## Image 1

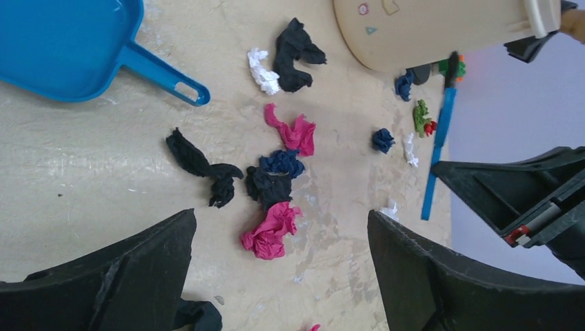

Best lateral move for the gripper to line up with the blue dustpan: left.
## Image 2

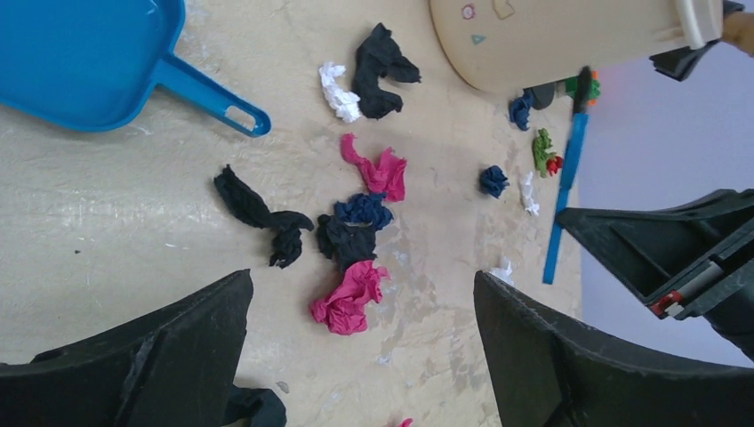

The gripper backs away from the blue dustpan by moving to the right.
